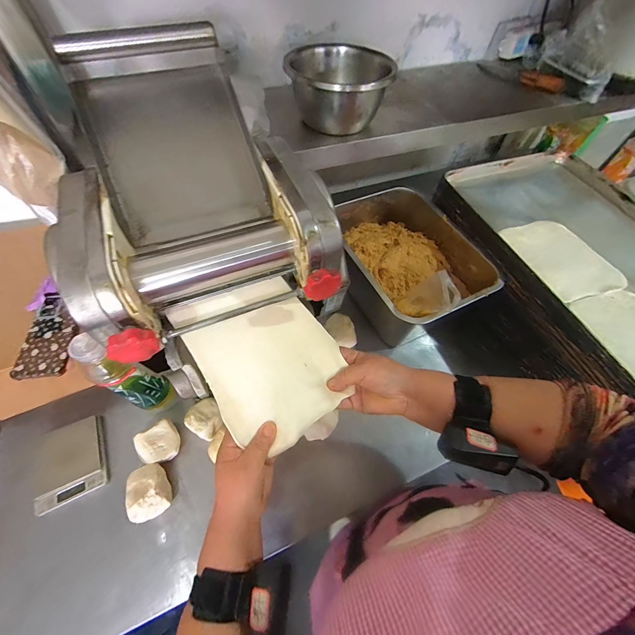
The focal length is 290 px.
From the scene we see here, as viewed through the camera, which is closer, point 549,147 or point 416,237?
point 416,237

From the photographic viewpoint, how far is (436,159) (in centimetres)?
102.3

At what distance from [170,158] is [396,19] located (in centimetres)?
63.0

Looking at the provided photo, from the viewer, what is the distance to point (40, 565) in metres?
0.419

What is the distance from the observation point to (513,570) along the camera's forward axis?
0.206 metres

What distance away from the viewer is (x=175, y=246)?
36.3 cm

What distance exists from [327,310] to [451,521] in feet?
0.985

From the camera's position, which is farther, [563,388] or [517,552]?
[563,388]

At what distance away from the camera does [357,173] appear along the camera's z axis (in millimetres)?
1114

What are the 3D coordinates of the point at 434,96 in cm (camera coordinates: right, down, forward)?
(27.3, -51.5, 67.0)

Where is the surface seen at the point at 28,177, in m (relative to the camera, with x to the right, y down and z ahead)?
(-0.332, -0.161, 0.331)

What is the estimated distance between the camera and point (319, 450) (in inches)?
33.72

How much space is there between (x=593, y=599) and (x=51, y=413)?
778 millimetres

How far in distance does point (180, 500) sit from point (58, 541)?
0.172 m

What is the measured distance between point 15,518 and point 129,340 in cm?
44.6

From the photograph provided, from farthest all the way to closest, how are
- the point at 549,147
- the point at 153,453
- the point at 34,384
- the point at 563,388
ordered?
the point at 549,147
the point at 34,384
the point at 153,453
the point at 563,388

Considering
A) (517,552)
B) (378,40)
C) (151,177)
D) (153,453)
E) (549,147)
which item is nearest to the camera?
(517,552)

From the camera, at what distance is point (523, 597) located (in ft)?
0.618

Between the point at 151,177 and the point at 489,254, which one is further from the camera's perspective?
the point at 489,254

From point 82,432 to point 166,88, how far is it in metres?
0.564

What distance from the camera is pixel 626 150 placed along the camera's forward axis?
0.871 metres

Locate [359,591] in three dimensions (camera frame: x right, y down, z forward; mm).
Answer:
(36, 238, 250)

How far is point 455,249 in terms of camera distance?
64.9 centimetres
